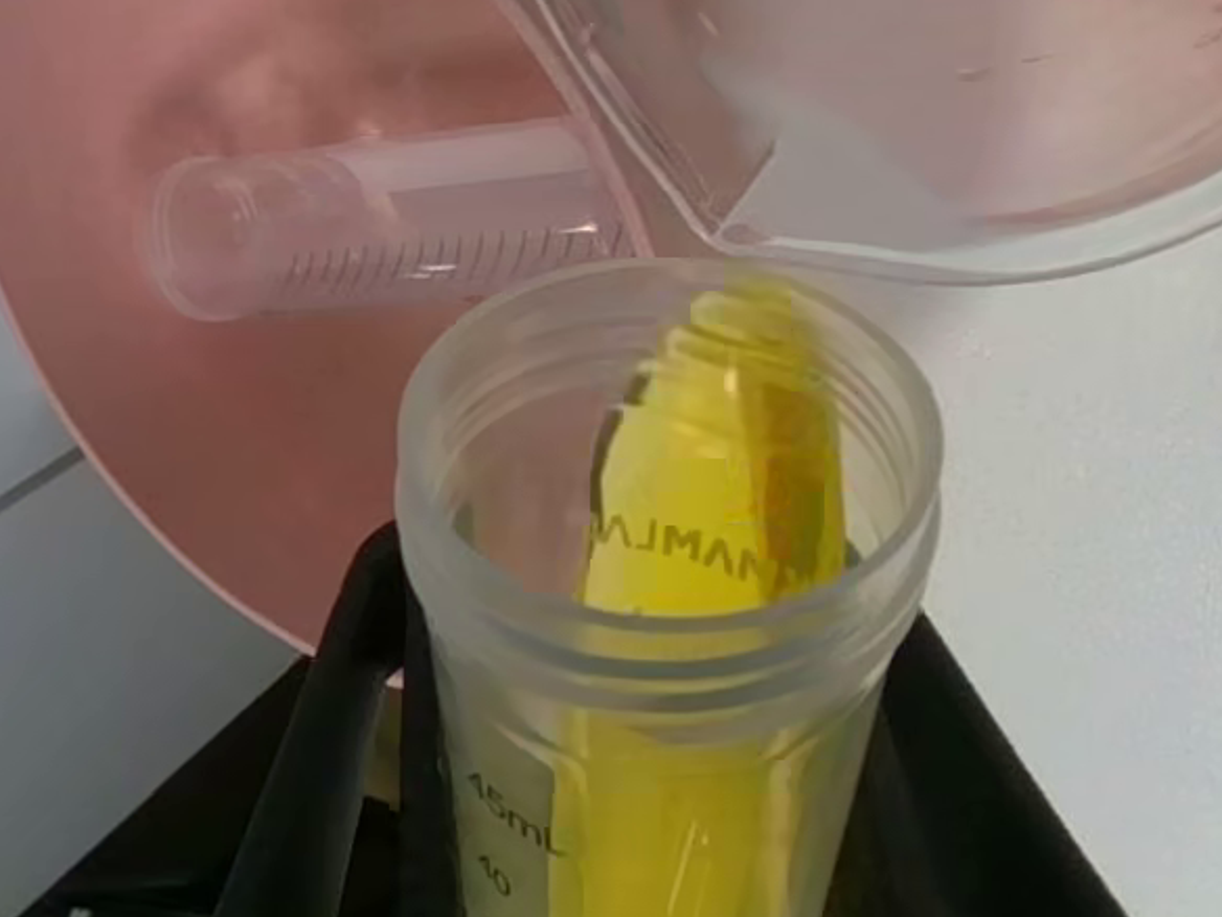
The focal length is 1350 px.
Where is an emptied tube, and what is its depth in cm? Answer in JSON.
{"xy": [375, 227], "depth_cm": 24.8}
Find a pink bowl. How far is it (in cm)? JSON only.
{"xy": [103, 273], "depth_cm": 26.7}
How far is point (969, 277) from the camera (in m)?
0.114
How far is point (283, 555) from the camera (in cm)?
27.4
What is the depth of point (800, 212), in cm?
12.8
